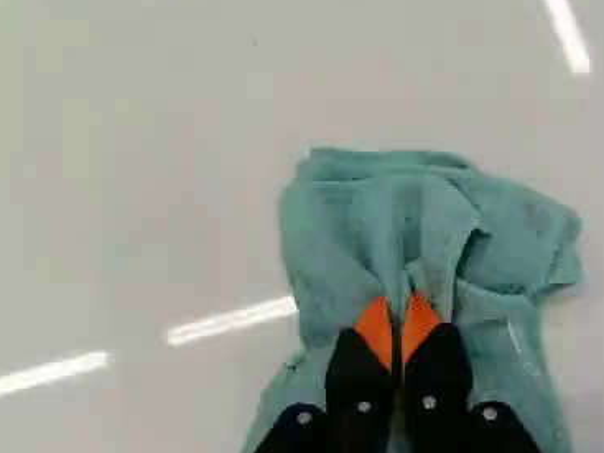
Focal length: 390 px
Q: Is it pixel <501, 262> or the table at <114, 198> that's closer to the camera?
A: pixel <501, 262>
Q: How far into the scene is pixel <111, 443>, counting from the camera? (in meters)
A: 0.234 meters
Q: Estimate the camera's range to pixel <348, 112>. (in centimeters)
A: 23.8 centimeters
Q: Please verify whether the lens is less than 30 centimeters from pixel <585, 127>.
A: yes
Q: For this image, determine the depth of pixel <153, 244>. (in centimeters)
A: 26.0 centimeters
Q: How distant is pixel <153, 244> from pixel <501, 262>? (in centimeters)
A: 20.0 centimeters
